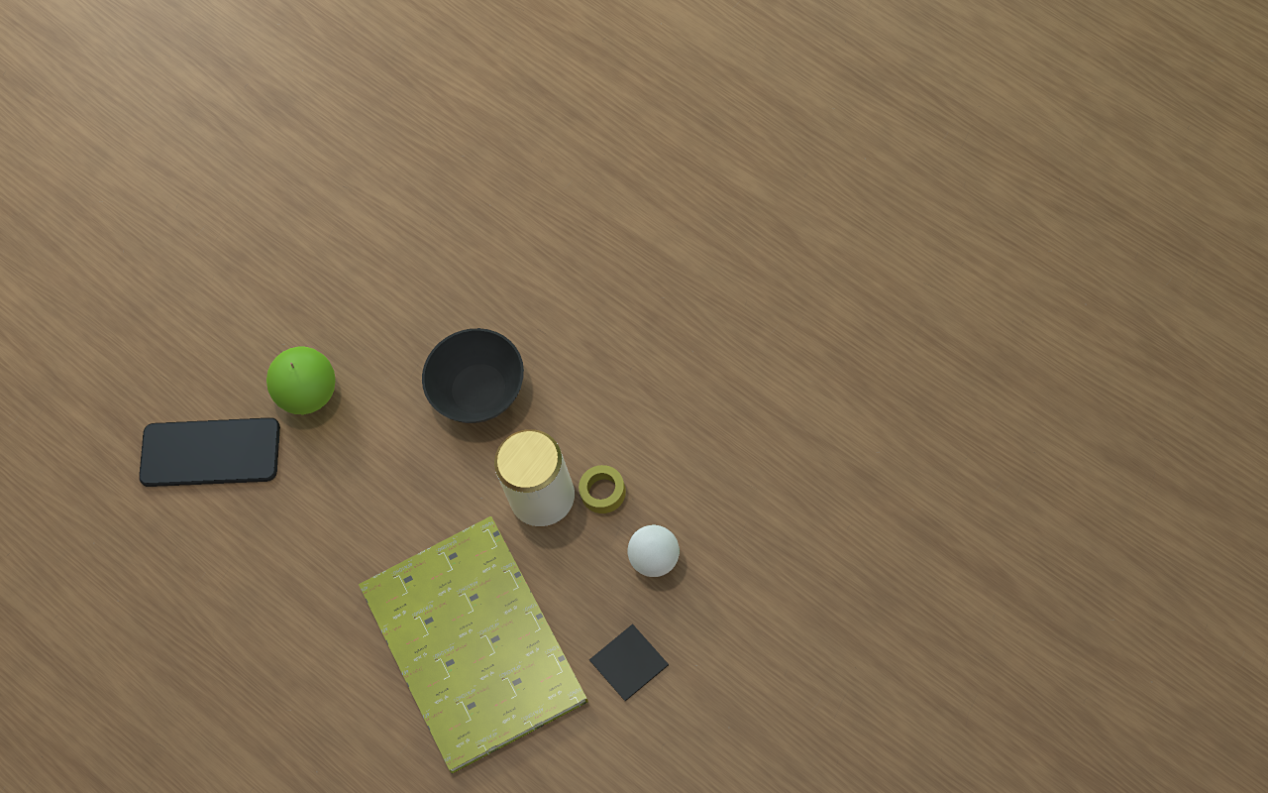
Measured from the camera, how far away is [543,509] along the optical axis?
2643mm

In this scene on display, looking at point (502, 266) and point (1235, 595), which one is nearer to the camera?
point (1235, 595)

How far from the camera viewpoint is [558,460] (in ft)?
8.53

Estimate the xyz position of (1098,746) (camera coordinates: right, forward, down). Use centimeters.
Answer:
(48.5, 251.3, 36.6)

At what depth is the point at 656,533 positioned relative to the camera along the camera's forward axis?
2611 millimetres

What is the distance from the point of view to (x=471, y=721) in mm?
2590

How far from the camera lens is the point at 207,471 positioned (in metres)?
2.76

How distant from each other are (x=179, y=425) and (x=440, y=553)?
1.177 feet

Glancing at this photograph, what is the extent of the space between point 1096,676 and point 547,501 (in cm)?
61.7

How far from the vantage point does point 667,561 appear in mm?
2609

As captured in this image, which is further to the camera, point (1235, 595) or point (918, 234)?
point (918, 234)

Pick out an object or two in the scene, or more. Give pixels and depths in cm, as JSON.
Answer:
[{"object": "phone", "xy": [209, 452], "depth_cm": 276.7}, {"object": "bowl", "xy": [473, 376], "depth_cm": 277.3}]

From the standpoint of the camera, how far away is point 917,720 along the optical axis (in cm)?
254.7

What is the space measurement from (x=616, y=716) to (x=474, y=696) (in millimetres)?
156

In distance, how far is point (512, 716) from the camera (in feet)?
8.49

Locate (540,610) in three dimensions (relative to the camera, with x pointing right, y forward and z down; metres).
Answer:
(-0.103, 2.635, 0.234)

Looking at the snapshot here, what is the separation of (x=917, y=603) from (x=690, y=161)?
2.020 feet
